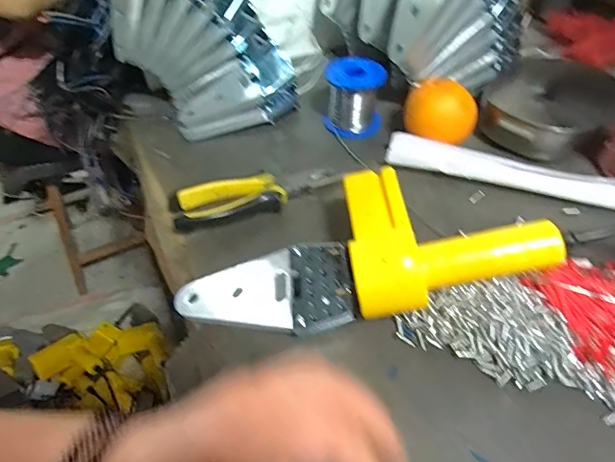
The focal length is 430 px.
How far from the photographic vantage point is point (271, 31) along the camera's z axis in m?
0.566

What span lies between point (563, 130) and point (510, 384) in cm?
27.0

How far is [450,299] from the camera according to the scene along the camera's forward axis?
328 mm

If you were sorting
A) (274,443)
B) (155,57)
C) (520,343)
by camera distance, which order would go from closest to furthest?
(274,443), (520,343), (155,57)

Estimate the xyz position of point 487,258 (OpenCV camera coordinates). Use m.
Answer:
(0.128, 0.019, 0.303)

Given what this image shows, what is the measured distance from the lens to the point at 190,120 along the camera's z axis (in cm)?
48.5

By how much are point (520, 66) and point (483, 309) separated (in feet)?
1.193

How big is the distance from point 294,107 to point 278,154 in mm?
70

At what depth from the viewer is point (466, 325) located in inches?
12.40

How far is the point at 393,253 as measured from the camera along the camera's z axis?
0.994 feet

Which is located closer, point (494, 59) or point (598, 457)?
point (598, 457)

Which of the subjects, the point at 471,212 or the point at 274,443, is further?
the point at 471,212

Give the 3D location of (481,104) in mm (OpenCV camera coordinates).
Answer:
(195, -141, 479)

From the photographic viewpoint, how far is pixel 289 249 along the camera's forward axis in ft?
1.134

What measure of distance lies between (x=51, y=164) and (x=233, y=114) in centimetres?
60.5

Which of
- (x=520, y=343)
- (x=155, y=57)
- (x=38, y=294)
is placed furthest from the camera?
(x=38, y=294)

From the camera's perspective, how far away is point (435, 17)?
16.45 inches

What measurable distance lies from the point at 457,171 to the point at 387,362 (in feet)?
0.699

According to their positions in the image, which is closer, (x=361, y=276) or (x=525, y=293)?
(x=361, y=276)

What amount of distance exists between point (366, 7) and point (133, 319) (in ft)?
3.306

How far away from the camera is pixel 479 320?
1.035ft

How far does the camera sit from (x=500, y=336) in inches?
12.16

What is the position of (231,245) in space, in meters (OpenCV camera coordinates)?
(-0.068, 0.013, 0.386)
